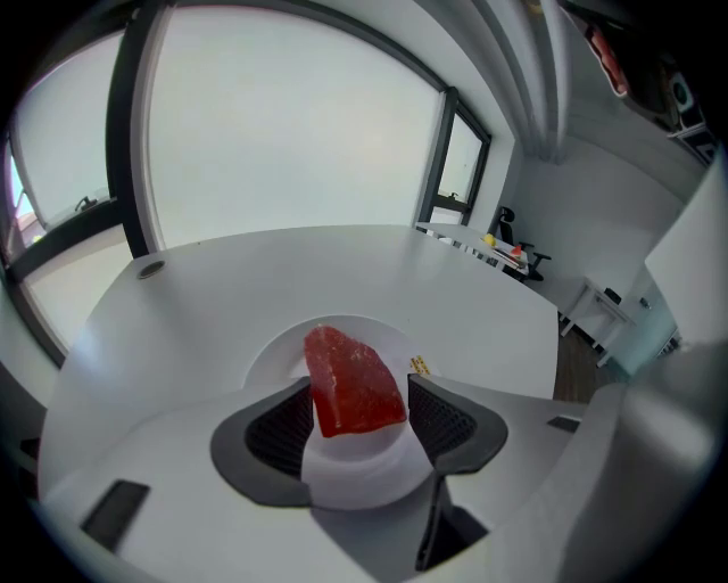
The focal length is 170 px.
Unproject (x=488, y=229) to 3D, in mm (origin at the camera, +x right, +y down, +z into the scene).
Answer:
(1391, -712, 1608)

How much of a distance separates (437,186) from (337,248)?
1198 mm

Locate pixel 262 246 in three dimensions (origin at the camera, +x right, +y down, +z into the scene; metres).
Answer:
(-0.224, -0.103, 0.340)

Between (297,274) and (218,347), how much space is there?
0.525 ft

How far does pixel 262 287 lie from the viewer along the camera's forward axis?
0.234m

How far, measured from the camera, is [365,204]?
0.961 meters

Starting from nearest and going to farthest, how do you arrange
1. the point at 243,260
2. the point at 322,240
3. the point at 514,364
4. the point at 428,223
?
the point at 514,364
the point at 243,260
the point at 322,240
the point at 428,223

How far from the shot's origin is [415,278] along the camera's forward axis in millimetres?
325

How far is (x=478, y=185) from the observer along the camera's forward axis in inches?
58.44

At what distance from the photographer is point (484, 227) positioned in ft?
5.352

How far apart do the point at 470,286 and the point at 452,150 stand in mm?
1424

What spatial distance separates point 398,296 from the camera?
0.886 ft

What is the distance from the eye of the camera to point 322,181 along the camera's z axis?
2.421 feet

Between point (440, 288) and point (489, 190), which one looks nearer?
point (440, 288)

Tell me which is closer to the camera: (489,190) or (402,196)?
(402,196)

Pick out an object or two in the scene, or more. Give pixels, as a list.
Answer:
- meat [354,382]
- plate [272,353]

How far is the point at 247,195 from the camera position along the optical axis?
573mm

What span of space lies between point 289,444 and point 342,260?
30.8cm
